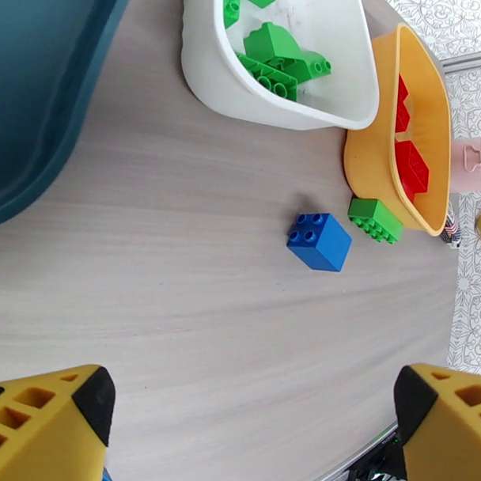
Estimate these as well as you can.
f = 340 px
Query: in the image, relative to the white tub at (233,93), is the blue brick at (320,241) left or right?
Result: right
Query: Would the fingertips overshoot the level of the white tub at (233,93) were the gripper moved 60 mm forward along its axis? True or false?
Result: False
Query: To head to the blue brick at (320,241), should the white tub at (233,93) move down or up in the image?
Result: down
